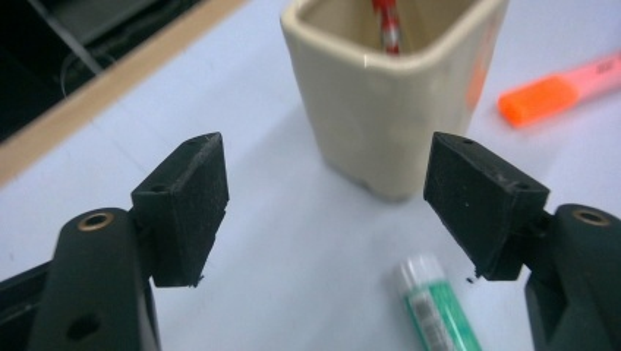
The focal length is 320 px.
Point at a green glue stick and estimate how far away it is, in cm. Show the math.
Pixel: (434, 309)
Edge pixels: (411, 320), (456, 298)
Apparent size = sqrt((456 - 411)**2 + (320 - 298)**2) = 50 px
Real size ~ 2.3 cm
Distance from the camera = focal length * real size / apparent size = 320 * 2.3 / 50 = 14.7 cm
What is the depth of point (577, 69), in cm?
21.2
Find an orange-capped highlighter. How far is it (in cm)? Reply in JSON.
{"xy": [547, 97], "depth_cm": 20.6}
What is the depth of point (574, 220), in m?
0.070
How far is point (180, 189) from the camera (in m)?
0.076
